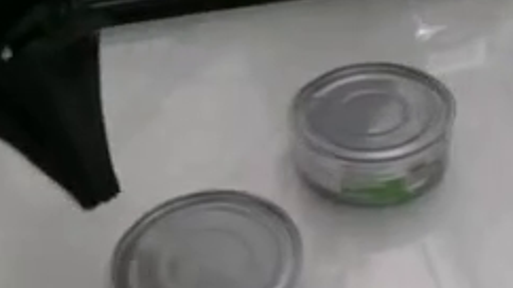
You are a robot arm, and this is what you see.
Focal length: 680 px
Prompt: I'm curious how wide the green-labelled tin is. (in cm)
Response: around 8.2 centimeters

